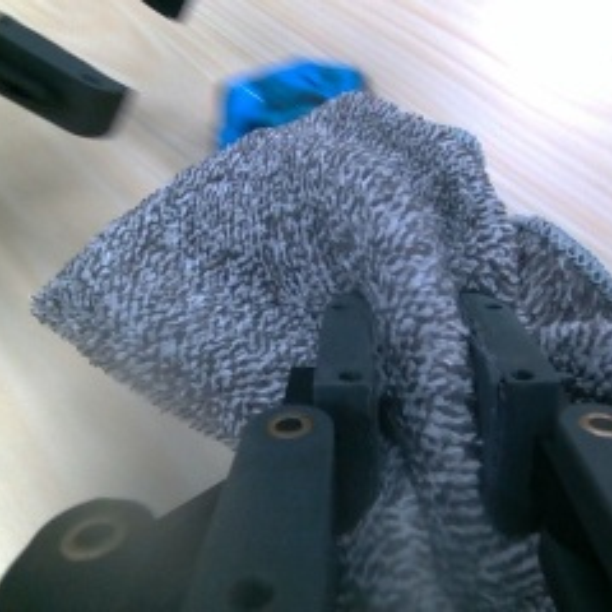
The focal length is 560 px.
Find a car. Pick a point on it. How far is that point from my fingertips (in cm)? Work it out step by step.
Where the fingertips would meet: at (407, 337), depth ≈ 11.2 cm
Car: at (286, 95), depth ≈ 23.8 cm
Ahead = object depth - fingertip depth = 23.8 - 11.2 = 12.6 cm
Right of the fingertips ≈ -4.2 cm
Down from the fingertips ≈ -9.7 cm
Total distance = √(ahead² + right² + down²) = √(12.6² + (-4.2)² + (-9.7)²) = 16.4 cm
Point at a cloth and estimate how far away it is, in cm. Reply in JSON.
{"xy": [312, 215], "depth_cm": 10.3}
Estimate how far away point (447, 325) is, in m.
0.085
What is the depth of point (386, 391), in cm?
8.6
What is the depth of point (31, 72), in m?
0.158
